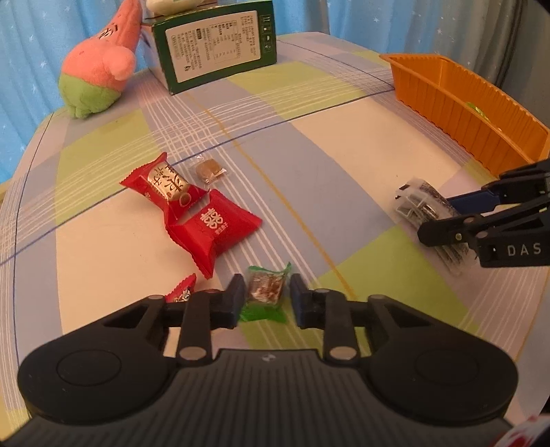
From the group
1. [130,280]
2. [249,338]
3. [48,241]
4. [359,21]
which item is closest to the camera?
[249,338]

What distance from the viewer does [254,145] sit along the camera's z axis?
0.864 ft

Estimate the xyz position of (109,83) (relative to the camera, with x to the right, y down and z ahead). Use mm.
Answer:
(-259, -218, 317)

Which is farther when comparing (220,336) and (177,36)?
(177,36)

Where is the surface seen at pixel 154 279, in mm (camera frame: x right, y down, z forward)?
(-85, 47, 177)

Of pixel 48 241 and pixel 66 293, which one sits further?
pixel 48 241

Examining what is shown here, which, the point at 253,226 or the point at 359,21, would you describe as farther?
the point at 359,21

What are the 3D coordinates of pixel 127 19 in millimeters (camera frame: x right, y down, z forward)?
(-259, -364, 311)

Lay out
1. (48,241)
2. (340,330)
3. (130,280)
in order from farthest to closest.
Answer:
1. (48,241)
2. (130,280)
3. (340,330)

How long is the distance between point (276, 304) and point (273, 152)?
16.1 cm

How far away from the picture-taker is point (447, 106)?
243 mm

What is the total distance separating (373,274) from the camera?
0.17 m

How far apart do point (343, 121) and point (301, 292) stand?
0.25 meters

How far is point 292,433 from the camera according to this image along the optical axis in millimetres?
36

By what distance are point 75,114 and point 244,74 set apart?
1.055ft

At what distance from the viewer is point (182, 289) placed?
159 millimetres

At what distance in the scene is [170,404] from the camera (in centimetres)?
4.1

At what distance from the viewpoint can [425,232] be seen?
6.45 inches

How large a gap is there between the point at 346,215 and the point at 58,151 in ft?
1.39

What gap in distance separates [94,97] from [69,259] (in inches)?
11.44

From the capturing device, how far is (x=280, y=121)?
290mm

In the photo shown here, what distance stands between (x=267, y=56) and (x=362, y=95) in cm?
18.4

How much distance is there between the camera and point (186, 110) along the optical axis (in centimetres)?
31.8
